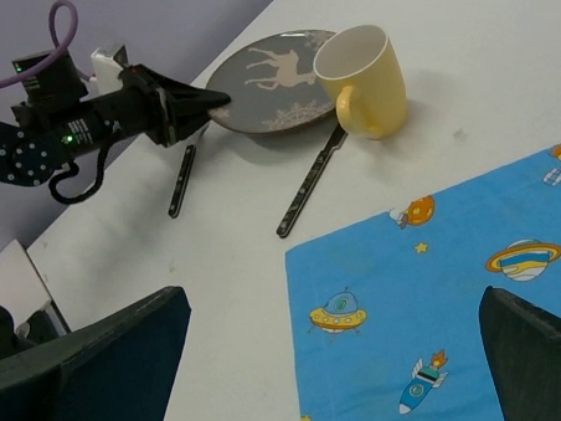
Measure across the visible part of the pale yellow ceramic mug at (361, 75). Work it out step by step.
Real span ~ 11.8 cm
Opposite edges: (340, 32), (390, 135)
Apparent span = sqrt((390 - 340)**2 + (135 - 32)**2) = 114 px
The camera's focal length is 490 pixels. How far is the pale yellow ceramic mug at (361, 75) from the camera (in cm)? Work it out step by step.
Depth = focal length * real span / apparent span = 490 * 11.8 / 114 = 50.7 cm
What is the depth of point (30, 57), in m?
0.49
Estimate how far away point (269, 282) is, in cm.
49.8
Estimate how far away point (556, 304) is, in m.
0.37
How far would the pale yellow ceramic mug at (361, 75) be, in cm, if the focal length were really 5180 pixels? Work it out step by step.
Depth = focal length * real span / apparent span = 5180 * 11.8 / 114 = 536.2 cm
